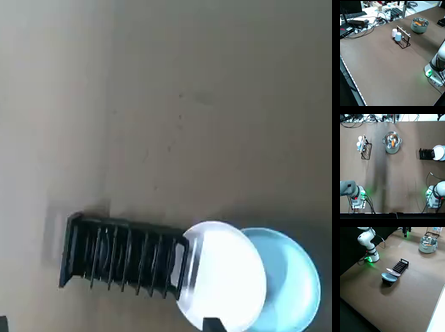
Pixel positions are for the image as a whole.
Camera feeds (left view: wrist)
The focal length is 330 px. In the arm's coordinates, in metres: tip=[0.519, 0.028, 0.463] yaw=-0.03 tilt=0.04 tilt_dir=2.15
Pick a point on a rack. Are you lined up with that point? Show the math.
Rack: pixel (122, 256)
Spot straight below the gripper: (127, 213)
Gap right in the picture ≈ -0.009 m
Gap up in the picture ≈ -0.072 m
Picture right, in the arm's axes = (cos(yaw), sin(yaw)) = (cos(-0.03), sin(-0.03)) = (1.000, -0.030)
Picture up, in the arm's axes = (-sin(yaw), cos(yaw)) = (0.030, 1.000)
Move = gap right * picture right + gap up * picture up = -0.009 * (1.000, -0.030) + (-0.072) * (0.030, 1.000) = (-0.011, -0.072) m
Target = tip + move = (0.519, 0.028) + (-0.011, -0.072) = (0.508, -0.044) m
Length of the move = sqrt((-0.011)^2 + (-0.072)^2) = 0.073 m
Lined up (within 0.02 m)? 0.073 >= 0.02, so no
